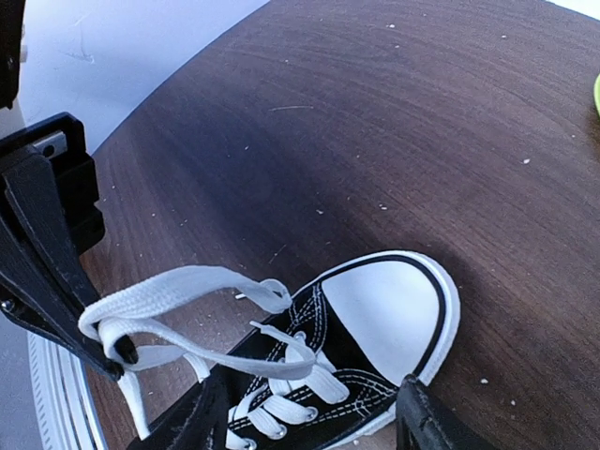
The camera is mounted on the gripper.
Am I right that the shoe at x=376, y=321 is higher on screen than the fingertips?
yes
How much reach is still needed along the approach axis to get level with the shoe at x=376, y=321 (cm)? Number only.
4.7
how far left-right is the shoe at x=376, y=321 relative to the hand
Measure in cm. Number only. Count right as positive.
3.1
